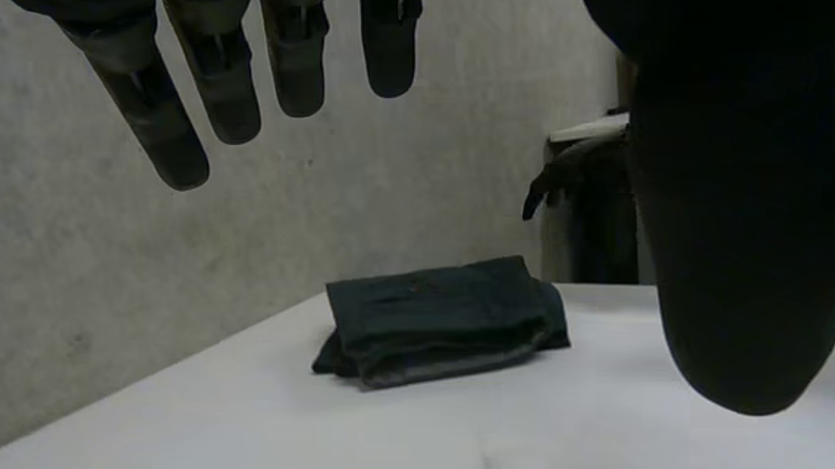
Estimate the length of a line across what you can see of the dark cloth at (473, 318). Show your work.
Physical span ≈ 25.1 cm
Opposite edges: (329, 339), (563, 305)
Span in pixels = sqrt((563 - 329)^2 + (339 - 305)^2) = 236 px
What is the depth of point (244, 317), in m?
0.848
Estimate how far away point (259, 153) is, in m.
0.854
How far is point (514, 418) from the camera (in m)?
0.464
